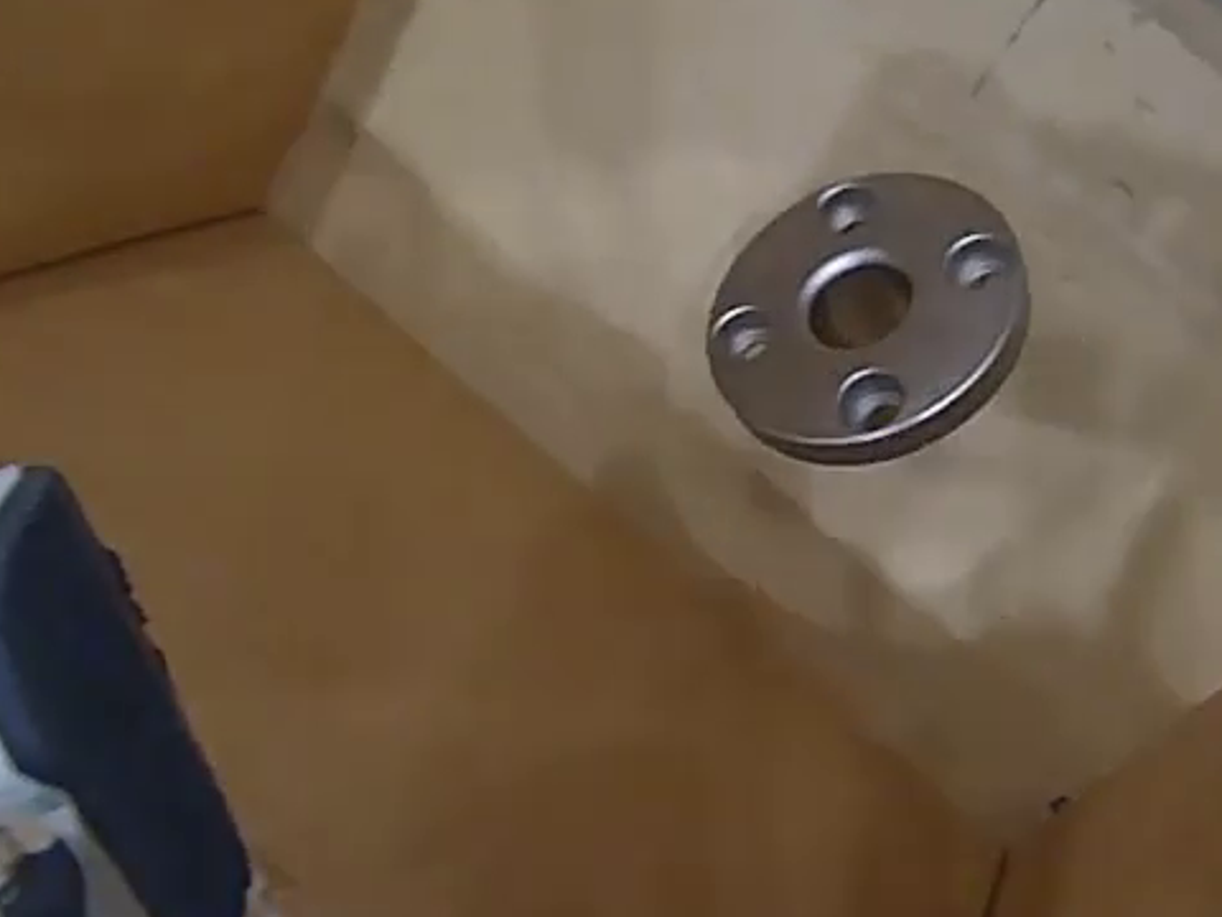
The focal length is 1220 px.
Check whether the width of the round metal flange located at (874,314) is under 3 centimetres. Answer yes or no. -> No.
